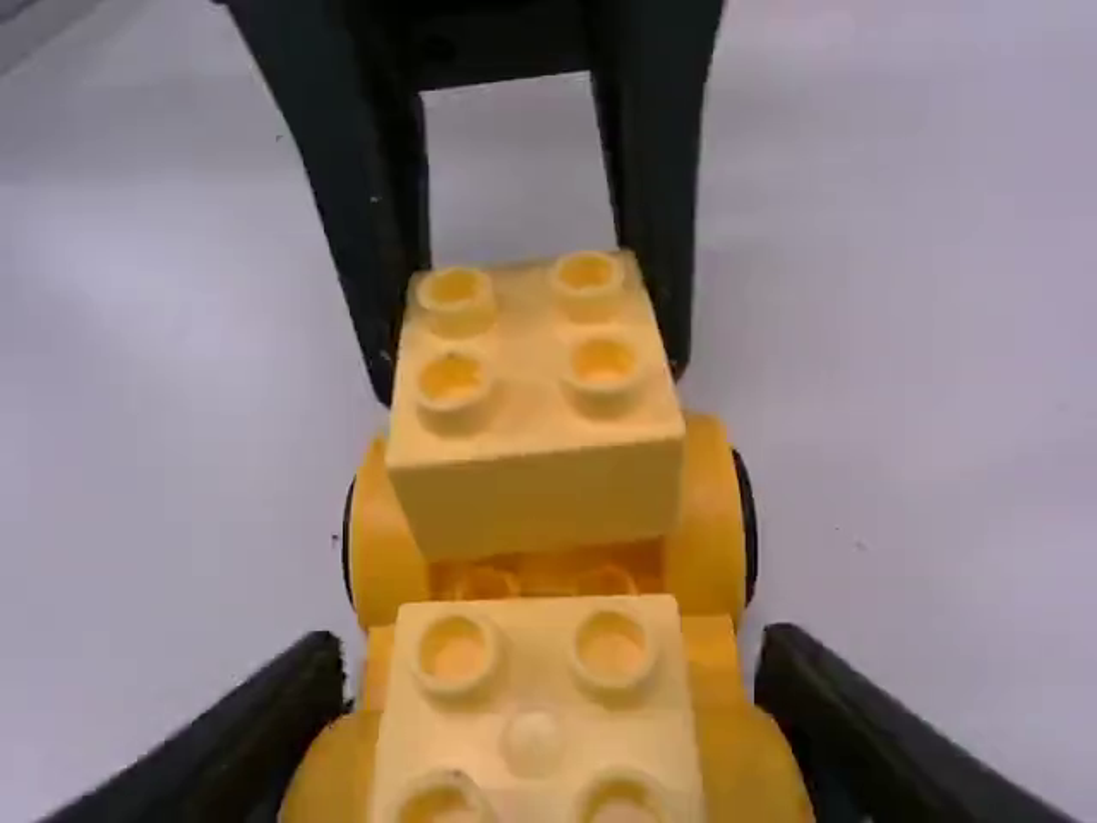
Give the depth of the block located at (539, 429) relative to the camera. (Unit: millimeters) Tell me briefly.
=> Relative to the camera, the block located at (539, 429) sits at a depth of 74 millimeters.
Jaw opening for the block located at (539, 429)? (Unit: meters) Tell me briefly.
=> The block located at (539, 429) is approximately 0.032 meters in width.
